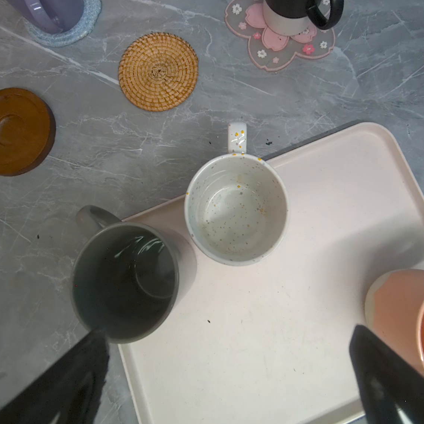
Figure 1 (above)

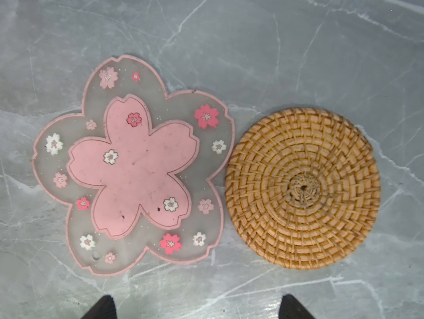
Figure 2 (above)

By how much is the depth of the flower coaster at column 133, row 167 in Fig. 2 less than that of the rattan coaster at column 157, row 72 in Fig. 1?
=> 16.7cm.
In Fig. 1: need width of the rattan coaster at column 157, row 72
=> About 10.8cm.
